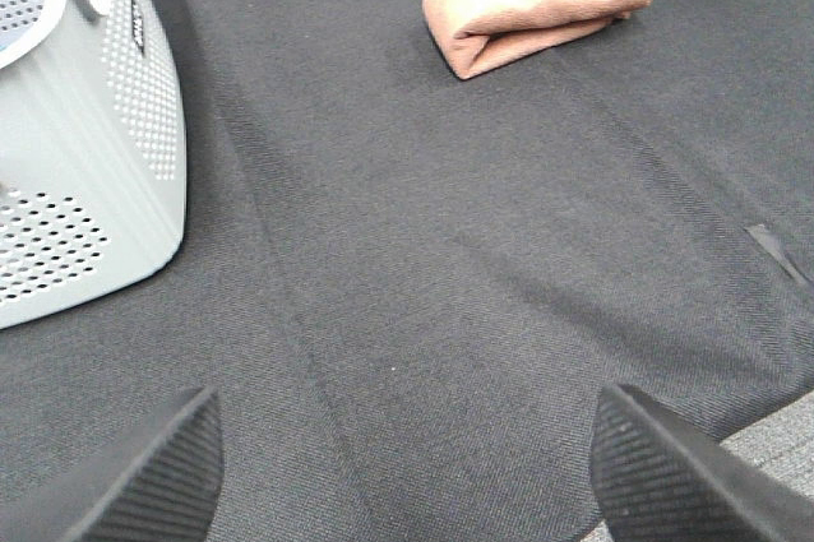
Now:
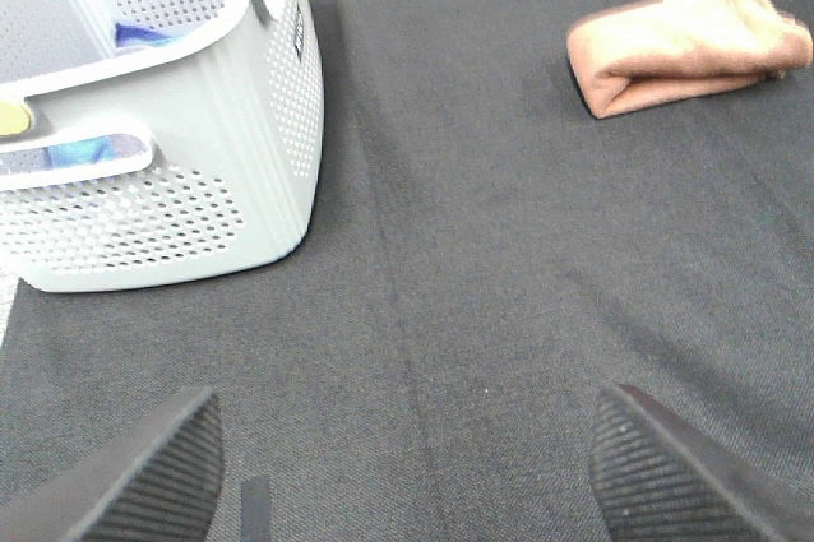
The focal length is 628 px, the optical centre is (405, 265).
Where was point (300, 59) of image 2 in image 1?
[143, 54]
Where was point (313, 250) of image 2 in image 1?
[193, 256]
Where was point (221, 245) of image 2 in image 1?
[88, 267]
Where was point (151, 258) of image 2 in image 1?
[10, 294]
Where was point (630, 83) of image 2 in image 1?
[489, 41]
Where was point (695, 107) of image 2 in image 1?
[553, 57]
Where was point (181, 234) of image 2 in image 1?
[39, 263]
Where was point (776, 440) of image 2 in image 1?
[664, 364]
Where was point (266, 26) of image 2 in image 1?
[94, 24]
